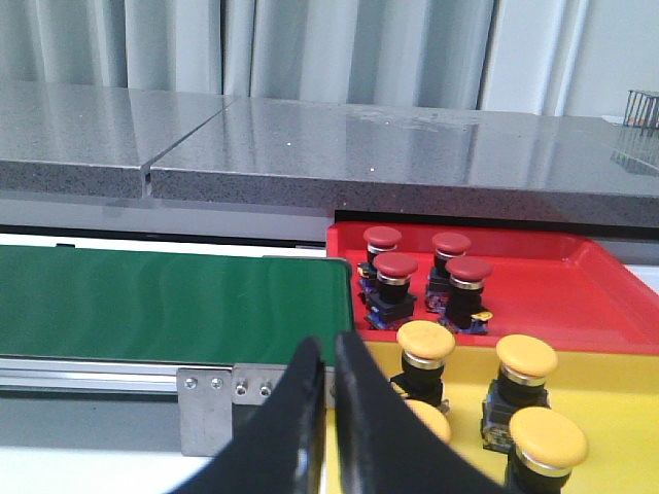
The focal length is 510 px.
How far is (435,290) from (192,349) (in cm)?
25.7

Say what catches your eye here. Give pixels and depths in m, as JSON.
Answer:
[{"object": "yellow tray", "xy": [608, 386], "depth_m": 0.404}, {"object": "red tray", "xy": [556, 283], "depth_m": 0.577}]

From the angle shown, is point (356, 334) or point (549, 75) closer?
point (356, 334)

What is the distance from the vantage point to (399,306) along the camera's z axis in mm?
435

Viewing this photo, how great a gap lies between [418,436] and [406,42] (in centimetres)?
124.3

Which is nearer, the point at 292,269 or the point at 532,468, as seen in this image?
the point at 532,468

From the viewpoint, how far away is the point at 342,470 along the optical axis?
0.316ft

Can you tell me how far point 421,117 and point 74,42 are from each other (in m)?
0.84

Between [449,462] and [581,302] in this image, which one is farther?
[581,302]

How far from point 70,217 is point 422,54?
2.900 ft

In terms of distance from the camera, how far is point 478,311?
1.406ft

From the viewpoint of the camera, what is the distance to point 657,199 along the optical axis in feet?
1.94

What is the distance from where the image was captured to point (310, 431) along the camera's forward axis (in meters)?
0.08

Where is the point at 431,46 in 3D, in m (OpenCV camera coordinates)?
(0.250, -0.446, 1.208)

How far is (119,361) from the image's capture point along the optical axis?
30.6 centimetres

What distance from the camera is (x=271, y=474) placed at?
64mm

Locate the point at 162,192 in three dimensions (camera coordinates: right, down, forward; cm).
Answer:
(-19.4, -5.0, 60.2)

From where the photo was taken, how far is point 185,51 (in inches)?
46.73
